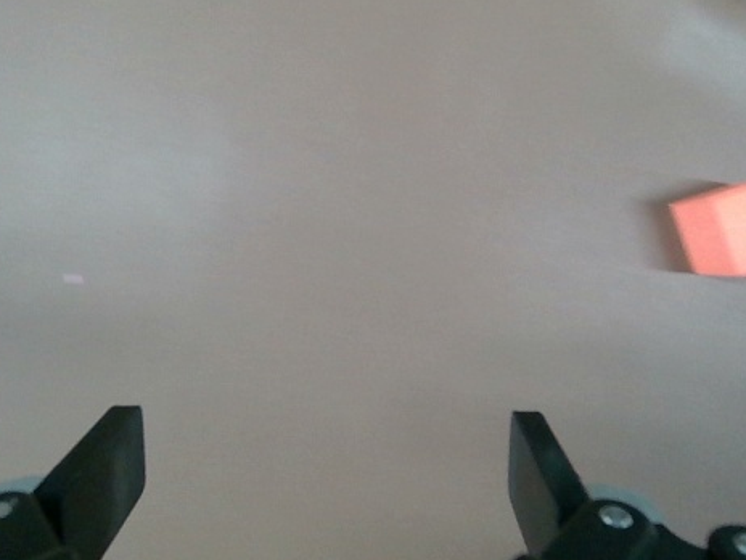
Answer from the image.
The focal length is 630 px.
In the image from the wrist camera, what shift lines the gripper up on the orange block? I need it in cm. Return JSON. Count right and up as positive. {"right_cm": 29.6, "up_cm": 1.8}
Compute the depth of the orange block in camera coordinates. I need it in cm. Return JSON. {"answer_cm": 47.1}
